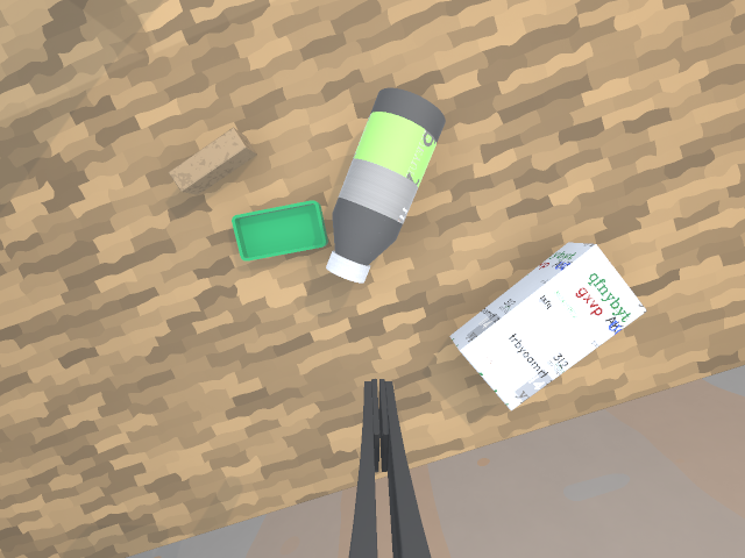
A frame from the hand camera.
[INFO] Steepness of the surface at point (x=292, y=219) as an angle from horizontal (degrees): 0°
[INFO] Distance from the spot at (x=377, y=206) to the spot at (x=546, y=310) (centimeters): 14.0 centimetres
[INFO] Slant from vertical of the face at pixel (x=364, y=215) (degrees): 87°
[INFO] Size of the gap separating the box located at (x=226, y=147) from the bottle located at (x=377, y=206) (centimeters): 7.4 centimetres
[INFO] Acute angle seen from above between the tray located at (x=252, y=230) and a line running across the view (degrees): 11°
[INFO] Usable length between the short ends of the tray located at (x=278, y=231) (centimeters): 6.4 centimetres
